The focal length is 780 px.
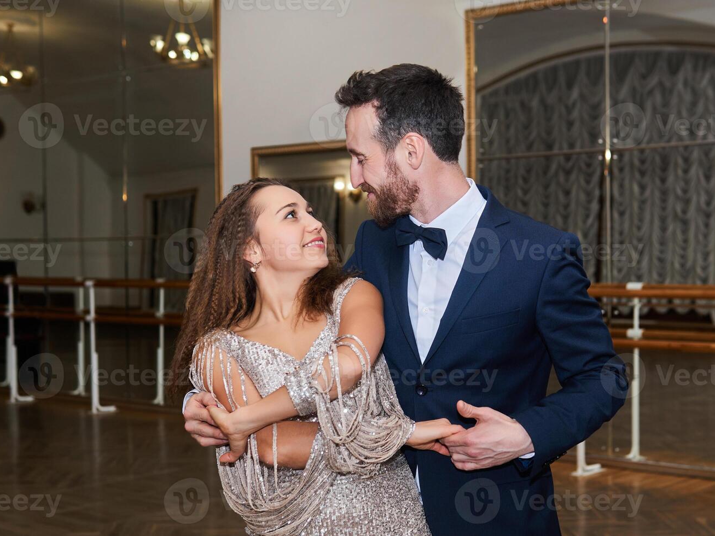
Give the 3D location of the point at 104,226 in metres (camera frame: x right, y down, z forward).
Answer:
(-2.39, -0.39, 7.39)

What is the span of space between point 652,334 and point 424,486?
3.56m

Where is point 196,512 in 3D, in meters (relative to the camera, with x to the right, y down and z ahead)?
(-0.82, 1.25, 4.01)

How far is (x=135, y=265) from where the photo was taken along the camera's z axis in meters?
7.21

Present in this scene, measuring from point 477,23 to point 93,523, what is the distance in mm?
3932

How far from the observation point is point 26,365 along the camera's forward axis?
314 inches

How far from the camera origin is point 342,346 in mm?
1589

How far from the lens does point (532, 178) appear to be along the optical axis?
17.3 feet

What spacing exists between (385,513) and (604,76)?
4.06 metres

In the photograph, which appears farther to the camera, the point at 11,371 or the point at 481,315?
the point at 11,371

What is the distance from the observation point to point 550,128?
206 inches

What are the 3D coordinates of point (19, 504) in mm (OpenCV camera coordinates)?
(-1837, 1286, 4268)

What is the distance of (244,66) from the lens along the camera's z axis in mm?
6571

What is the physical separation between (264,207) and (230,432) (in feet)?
1.68

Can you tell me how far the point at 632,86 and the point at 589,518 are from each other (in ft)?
8.85

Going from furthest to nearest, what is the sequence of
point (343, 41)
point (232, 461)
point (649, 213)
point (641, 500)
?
1. point (343, 41)
2. point (649, 213)
3. point (641, 500)
4. point (232, 461)

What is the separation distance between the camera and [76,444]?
5575 millimetres

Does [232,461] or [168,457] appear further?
[168,457]

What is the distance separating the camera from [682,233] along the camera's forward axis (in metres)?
4.82

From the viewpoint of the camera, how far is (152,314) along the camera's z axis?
7073 millimetres

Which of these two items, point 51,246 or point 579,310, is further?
point 51,246

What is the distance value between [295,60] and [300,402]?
5.14 metres

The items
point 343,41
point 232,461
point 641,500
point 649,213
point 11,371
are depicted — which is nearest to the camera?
point 232,461
